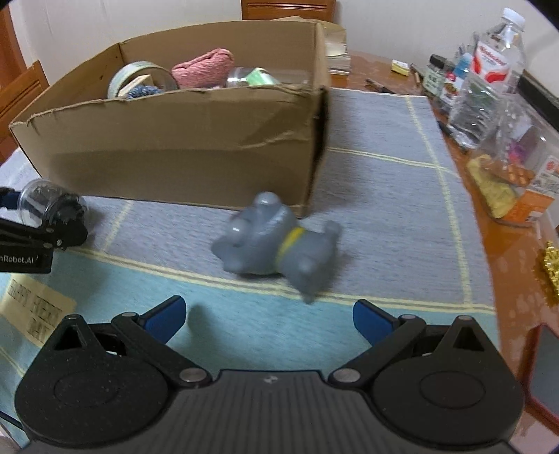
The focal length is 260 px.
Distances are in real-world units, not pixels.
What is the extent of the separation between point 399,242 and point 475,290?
0.080 metres

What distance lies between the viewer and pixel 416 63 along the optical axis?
84.8cm

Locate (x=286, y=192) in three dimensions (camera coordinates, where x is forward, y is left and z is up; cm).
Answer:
(17.3, -1.1, 3.1)

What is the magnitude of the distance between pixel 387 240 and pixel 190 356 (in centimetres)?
16.2

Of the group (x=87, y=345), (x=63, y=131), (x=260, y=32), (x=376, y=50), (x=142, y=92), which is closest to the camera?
(x=87, y=345)

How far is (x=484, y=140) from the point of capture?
8.47 inches

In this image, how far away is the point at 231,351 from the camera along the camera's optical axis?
14.5 centimetres

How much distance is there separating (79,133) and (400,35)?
1.243 m

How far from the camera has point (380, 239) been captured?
18.6cm

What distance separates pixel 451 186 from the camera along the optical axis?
0.218m

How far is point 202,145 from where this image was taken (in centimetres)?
14.2

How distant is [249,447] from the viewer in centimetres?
3.5

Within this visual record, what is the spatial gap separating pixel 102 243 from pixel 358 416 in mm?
221

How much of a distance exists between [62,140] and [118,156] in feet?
0.195

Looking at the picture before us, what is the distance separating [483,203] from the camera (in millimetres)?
211

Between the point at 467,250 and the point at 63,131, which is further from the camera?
the point at 467,250

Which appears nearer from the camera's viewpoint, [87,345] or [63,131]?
[87,345]

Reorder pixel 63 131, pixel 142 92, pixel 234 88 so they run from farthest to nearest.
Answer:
pixel 142 92 > pixel 63 131 > pixel 234 88

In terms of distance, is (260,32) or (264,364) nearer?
(264,364)

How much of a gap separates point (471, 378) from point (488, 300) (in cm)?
16.7

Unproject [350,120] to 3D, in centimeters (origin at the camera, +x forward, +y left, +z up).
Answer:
(27.8, -9.5, 14.2)

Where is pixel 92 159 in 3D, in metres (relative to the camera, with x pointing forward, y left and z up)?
(0.162, 0.140, 0.062)

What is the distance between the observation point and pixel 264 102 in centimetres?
11.5
